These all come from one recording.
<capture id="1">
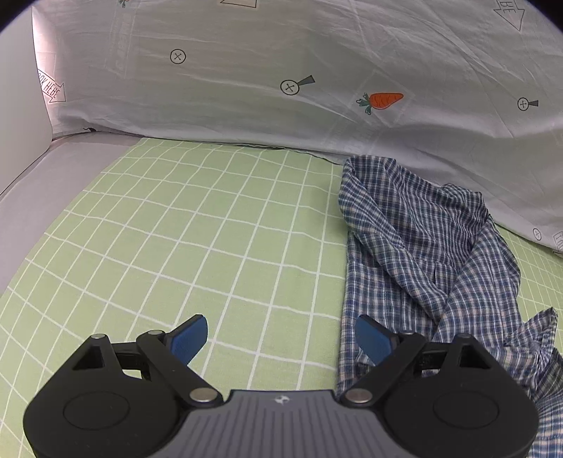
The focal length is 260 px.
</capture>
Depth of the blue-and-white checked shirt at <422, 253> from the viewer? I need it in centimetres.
27.2 cm

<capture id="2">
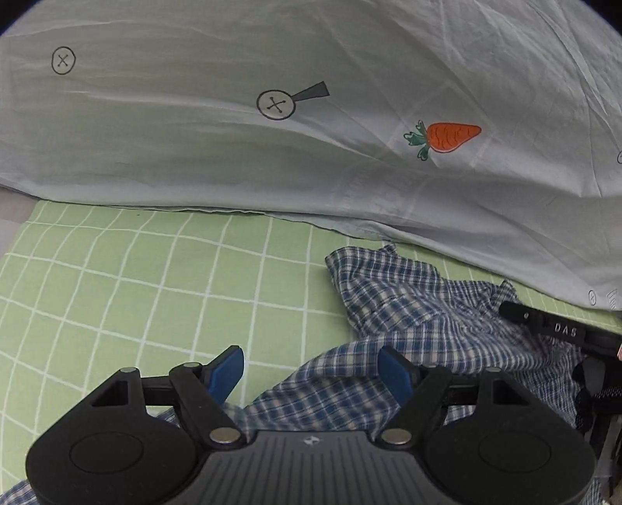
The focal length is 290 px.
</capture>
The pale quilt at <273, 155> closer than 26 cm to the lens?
yep

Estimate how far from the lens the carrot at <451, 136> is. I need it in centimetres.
19.4 cm

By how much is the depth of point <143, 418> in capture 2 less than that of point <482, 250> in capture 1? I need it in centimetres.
17.4 cm

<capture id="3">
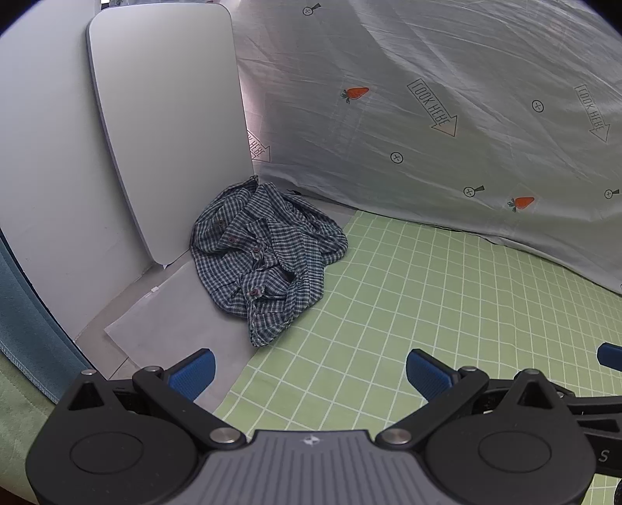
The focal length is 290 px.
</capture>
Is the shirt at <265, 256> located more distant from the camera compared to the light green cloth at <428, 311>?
yep

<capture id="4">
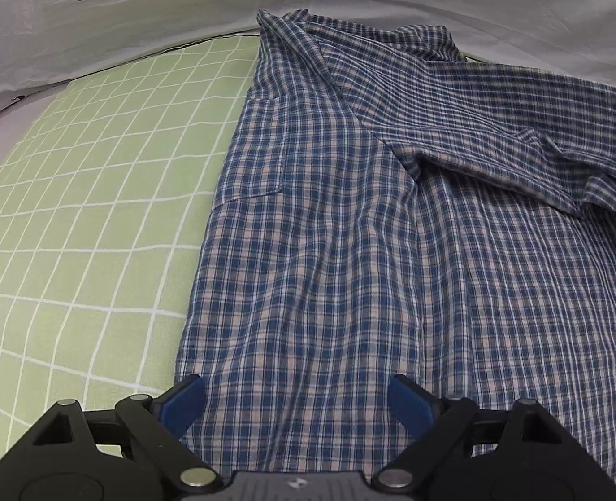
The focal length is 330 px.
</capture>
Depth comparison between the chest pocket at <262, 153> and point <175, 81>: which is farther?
point <175, 81>

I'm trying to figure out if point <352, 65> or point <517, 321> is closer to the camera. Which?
point <517, 321>

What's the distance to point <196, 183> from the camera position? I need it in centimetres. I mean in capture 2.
22.6 cm

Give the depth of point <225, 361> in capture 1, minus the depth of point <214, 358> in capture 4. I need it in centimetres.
3.8 cm

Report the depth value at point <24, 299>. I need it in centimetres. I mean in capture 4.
19.0 cm

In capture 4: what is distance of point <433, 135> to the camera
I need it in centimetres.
22.1 cm

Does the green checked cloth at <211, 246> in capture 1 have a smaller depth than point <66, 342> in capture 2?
nope

